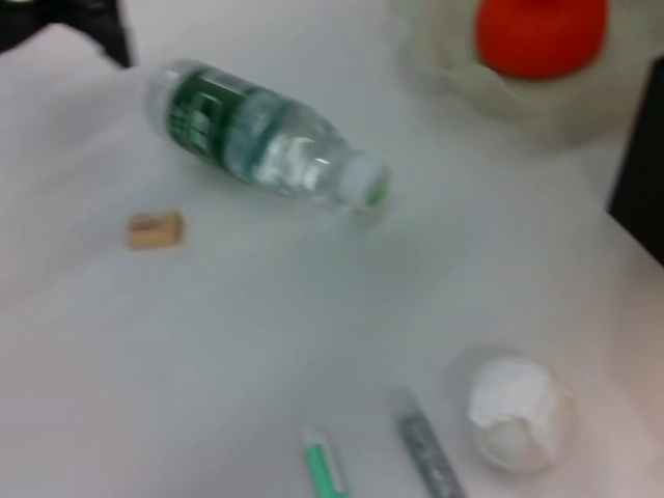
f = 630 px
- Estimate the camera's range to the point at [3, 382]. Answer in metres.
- I'd estimate 0.369 metres.
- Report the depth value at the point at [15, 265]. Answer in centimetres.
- It's roughly 42.2 centimetres from the lens.
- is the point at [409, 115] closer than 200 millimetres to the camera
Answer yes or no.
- No.
